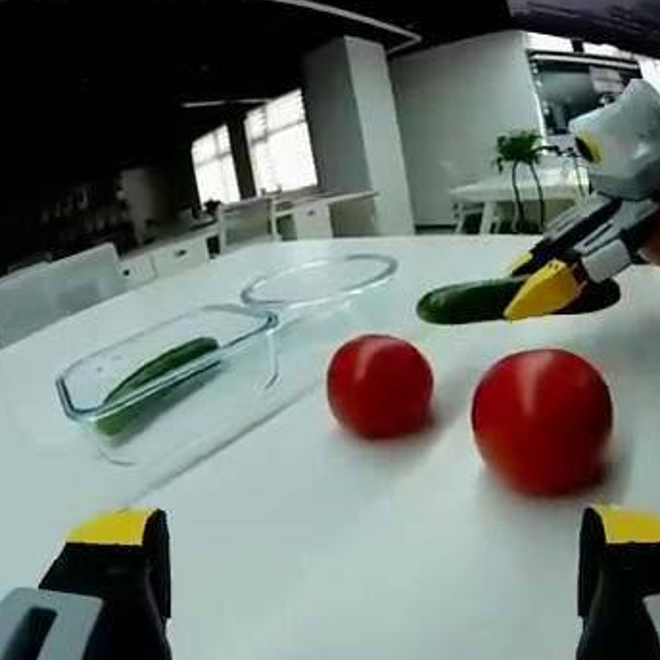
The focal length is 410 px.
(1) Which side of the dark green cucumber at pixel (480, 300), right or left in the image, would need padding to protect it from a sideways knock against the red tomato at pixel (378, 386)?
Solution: Left
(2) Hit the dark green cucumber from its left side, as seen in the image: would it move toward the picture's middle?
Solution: No
